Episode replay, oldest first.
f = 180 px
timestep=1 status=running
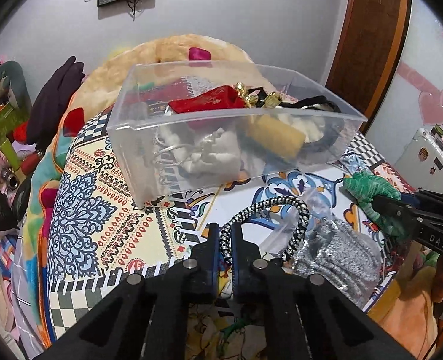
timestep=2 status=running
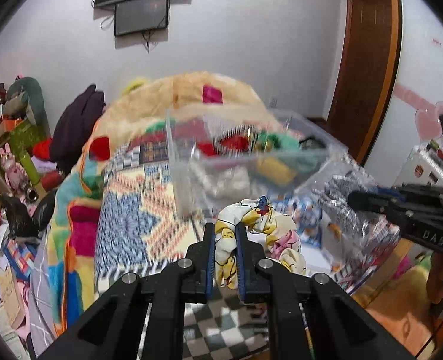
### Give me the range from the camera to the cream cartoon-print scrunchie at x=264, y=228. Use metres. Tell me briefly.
It's roughly 0.122 metres from the lens.

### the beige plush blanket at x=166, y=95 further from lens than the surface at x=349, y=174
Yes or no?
yes

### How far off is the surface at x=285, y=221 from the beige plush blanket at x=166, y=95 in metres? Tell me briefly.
About 0.656 metres.

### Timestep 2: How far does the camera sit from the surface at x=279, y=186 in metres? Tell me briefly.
It's roughly 0.234 metres from the lens.

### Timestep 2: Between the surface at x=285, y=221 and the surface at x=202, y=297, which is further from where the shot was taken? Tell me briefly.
The surface at x=285, y=221 sits farther back.

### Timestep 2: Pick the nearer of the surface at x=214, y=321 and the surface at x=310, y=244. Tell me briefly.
That would be the surface at x=214, y=321.

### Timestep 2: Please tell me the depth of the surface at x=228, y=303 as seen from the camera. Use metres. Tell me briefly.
0.136 metres, roughly.

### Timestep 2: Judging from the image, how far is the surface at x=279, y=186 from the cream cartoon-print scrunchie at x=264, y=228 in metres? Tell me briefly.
About 0.124 metres apart.

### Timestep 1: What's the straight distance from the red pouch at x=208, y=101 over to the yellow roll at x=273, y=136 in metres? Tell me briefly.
~0.063 metres

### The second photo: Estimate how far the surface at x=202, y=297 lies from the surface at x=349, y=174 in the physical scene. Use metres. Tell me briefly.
I get 0.182 metres.

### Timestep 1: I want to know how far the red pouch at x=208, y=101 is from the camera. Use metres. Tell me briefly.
0.147 metres or so.

